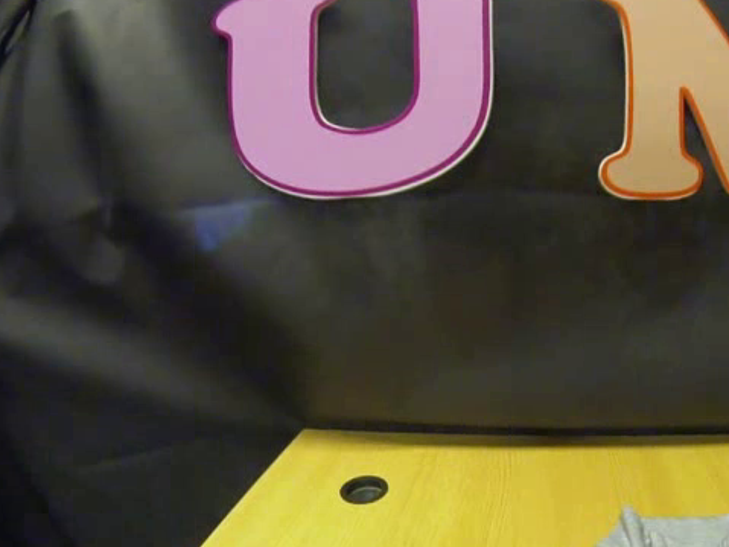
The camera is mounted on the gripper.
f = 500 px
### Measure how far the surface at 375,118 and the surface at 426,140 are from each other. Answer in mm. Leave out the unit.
55

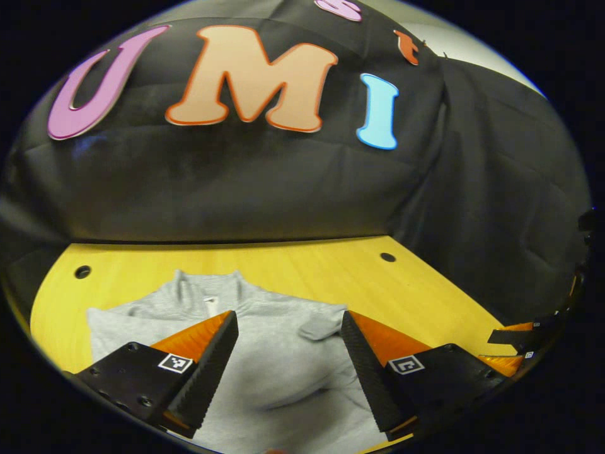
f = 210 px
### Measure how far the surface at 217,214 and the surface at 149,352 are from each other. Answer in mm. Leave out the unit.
414

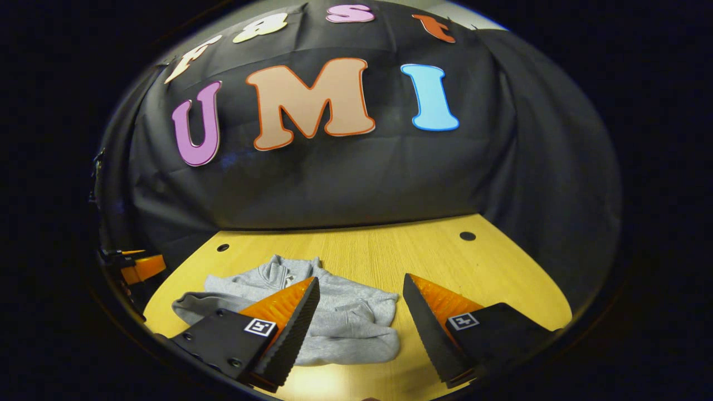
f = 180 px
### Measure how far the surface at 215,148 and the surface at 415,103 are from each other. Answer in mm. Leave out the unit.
627

